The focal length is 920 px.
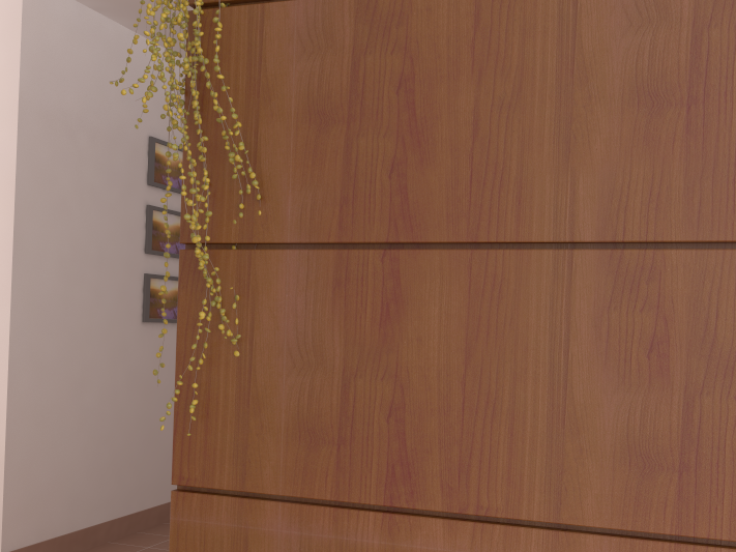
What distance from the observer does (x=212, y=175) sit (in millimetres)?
1516

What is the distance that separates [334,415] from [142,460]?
3.51 metres

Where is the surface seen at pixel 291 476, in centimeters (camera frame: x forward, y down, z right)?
(143, 32, -12)

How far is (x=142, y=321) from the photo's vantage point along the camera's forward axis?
466cm

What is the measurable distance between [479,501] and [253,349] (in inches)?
16.9

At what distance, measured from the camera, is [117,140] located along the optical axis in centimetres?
446

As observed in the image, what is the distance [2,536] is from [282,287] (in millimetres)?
2844

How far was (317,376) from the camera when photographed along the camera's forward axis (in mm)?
1429

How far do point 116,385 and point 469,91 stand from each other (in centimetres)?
347

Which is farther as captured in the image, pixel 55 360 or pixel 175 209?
pixel 175 209

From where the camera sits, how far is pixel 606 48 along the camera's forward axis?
4.30 ft

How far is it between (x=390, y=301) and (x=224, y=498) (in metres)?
0.42

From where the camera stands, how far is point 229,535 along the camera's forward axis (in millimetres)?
1465

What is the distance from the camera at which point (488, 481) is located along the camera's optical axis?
4.36 feet

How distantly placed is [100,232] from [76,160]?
1.20ft

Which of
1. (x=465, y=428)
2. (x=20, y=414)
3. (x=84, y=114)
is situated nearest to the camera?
(x=465, y=428)

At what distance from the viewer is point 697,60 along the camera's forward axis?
1.27 m

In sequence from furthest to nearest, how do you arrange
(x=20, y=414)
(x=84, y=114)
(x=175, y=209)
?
(x=175, y=209) > (x=84, y=114) > (x=20, y=414)

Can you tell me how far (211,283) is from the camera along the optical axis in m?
1.48

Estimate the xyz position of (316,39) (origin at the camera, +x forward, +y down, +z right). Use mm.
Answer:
(1466, -373, -82)

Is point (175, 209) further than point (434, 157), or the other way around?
point (175, 209)

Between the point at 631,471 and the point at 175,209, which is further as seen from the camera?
the point at 175,209

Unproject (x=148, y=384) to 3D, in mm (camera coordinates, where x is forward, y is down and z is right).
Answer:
(4713, 560, -1130)
